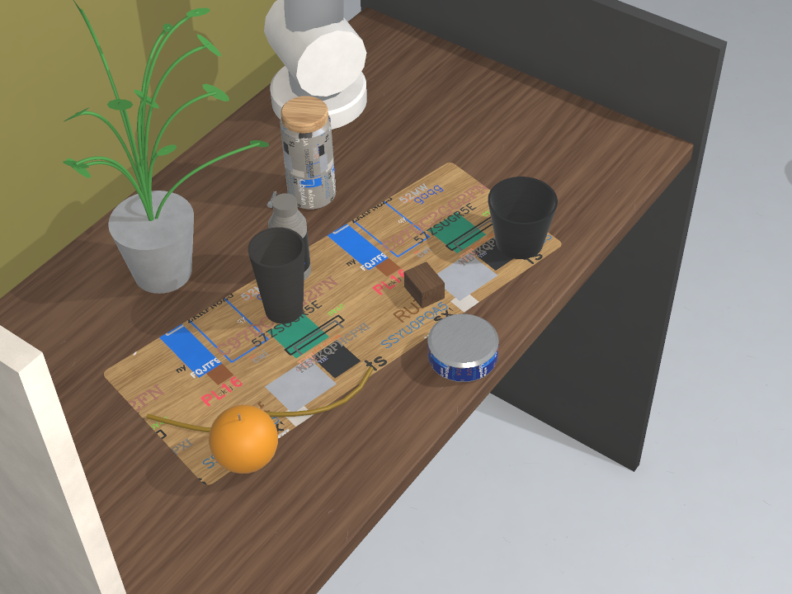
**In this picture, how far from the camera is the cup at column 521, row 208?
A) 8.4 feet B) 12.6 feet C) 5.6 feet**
C) 5.6 feet

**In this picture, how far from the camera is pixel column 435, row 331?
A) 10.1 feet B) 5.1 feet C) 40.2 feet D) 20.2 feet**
B) 5.1 feet

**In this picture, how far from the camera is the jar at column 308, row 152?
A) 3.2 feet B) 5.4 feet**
B) 5.4 feet

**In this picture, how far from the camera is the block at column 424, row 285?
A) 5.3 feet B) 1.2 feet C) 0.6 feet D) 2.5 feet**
A) 5.3 feet

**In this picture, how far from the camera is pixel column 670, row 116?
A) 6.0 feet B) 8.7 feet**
A) 6.0 feet

